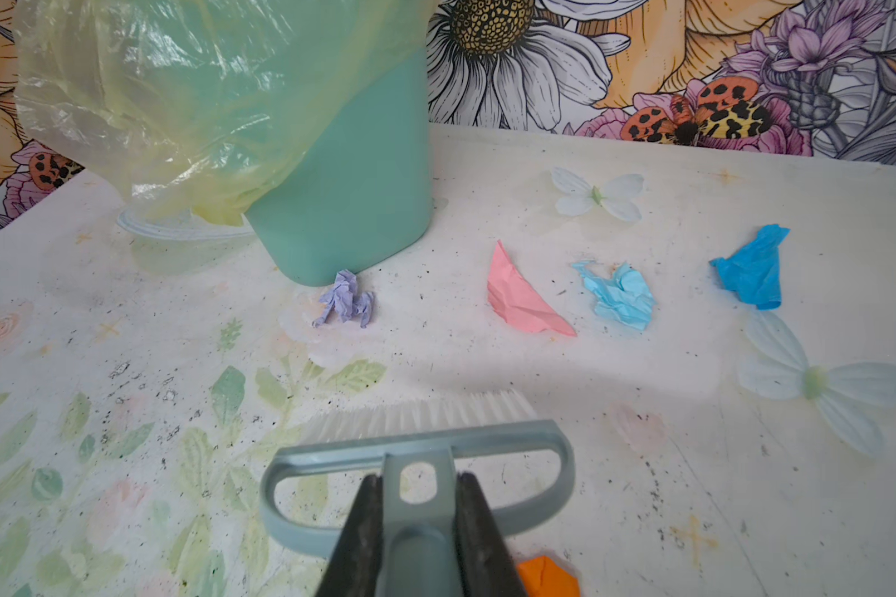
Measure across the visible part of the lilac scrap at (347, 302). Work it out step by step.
Actual size ≈ 5.2 cm
Edge pixels: (321, 295), (372, 310)
Size in the image = √((372 - 321)² + (310 - 295)²) = 53 px
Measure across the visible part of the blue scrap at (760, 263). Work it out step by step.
Actual size ≈ 5.6 cm
Edge pixels: (747, 244), (781, 295)
Size in the image = √((781 - 747)² + (295 - 244)²) = 61 px
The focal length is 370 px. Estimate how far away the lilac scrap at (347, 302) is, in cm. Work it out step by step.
Distance from the camera = focal length · actual size / size in the image = 370 · 5.2 / 53 = 36.3 cm
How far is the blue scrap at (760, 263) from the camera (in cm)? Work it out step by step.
Distance from the camera = focal length · actual size / size in the image = 370 · 5.6 / 61 = 34.0 cm
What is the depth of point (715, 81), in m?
0.428
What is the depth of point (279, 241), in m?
0.337
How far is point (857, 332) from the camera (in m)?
0.300
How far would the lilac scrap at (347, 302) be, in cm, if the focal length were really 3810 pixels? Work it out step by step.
Distance from the camera = focal length · actual size / size in the image = 3810 · 5.2 / 53 = 373.8 cm
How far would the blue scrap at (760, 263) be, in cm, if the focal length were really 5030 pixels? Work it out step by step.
Distance from the camera = focal length · actual size / size in the image = 5030 · 5.6 / 61 = 461.8 cm
